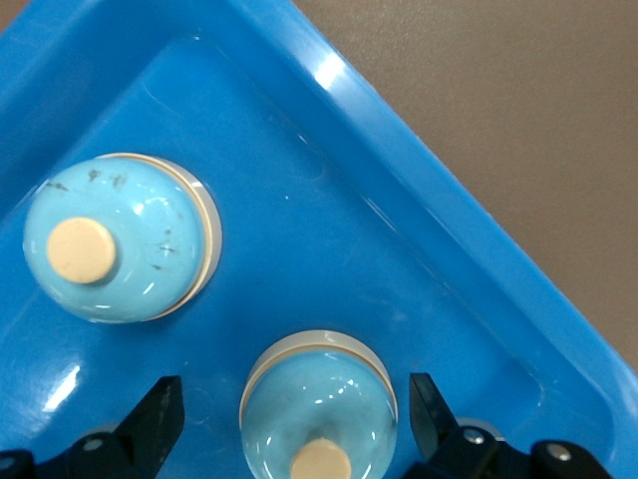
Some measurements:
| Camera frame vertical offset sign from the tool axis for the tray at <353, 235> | Up. |
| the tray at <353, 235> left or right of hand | Right. |
